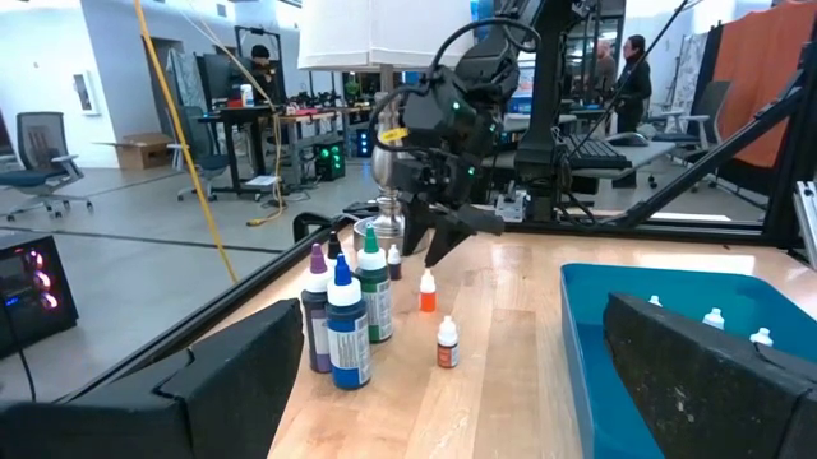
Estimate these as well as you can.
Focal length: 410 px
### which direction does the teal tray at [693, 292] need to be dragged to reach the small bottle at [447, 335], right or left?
left

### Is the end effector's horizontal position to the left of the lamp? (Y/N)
N

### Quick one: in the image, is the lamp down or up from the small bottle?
up

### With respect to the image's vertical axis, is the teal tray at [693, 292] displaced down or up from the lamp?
down

